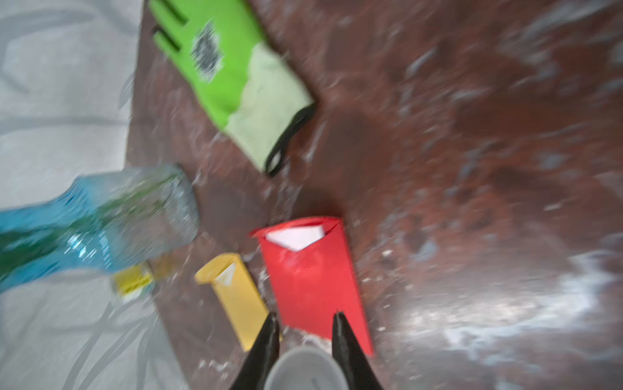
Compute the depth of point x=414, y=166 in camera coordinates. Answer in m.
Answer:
Roughly 0.133 meters.
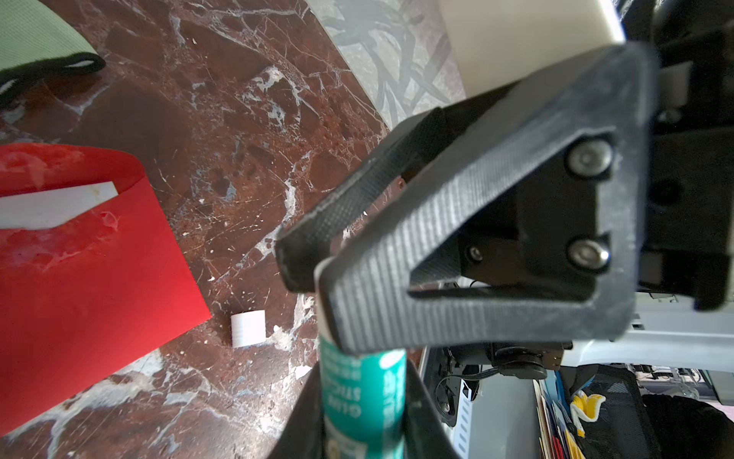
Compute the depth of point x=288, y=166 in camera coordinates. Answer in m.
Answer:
Roughly 0.291 meters.
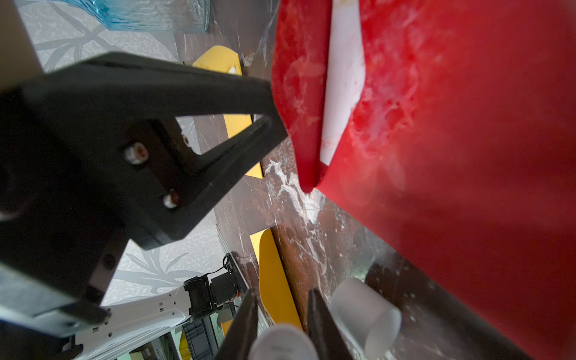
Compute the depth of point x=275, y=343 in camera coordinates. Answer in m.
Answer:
Roughly 0.065 meters.
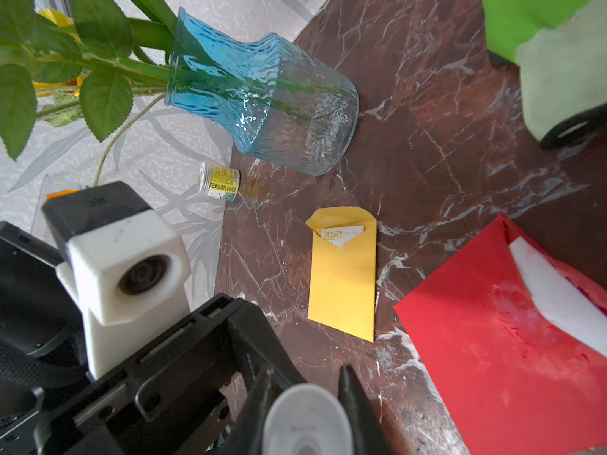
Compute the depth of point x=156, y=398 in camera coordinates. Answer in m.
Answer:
Roughly 0.124 meters.
